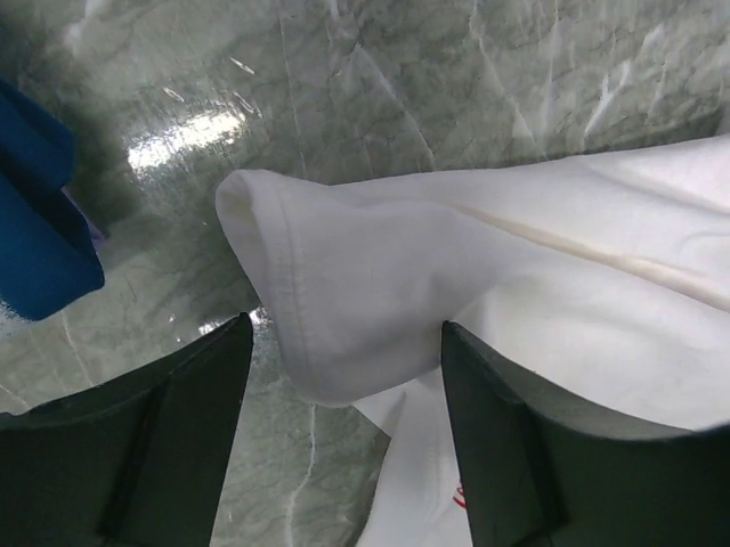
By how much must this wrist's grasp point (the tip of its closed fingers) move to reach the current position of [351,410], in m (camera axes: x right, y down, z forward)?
(0.001, 0.039, 0.040)

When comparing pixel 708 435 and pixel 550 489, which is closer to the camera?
pixel 708 435

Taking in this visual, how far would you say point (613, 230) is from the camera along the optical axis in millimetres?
160

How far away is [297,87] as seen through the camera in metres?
0.14

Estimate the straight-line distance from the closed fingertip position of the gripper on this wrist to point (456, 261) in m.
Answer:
0.04

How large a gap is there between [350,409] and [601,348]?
0.341ft

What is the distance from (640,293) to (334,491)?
15.4cm

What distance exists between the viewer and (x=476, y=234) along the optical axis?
0.488ft

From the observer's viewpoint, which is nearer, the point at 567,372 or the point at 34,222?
the point at 34,222

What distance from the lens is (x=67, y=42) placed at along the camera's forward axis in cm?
12.7

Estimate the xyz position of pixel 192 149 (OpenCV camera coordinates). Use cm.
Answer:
(-5.5, -4.1, 14.3)

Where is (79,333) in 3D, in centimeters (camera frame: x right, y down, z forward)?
(-10.1, 2.0, 15.8)

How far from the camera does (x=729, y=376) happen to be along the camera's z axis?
0.19 metres

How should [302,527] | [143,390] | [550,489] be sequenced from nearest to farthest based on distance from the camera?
1. [550,489]
2. [143,390]
3. [302,527]

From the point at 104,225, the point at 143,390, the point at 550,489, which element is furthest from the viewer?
the point at 104,225

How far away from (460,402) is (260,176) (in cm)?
8.6

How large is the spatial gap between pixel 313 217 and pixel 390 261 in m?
0.03

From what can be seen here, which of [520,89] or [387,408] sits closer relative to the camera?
[520,89]

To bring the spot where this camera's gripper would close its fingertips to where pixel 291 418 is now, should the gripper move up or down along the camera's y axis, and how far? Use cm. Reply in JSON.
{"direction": "down", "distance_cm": 4.2}

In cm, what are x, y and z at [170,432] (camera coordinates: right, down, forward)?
(-3.8, 3.1, 8.8)

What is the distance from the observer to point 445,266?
14.7cm

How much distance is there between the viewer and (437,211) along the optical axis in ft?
0.48

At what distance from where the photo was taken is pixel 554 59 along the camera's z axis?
152 mm

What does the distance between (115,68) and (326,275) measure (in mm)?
88

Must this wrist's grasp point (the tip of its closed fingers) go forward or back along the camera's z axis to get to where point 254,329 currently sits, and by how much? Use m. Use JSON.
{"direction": "forward", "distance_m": 0.019}

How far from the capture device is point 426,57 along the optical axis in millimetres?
145
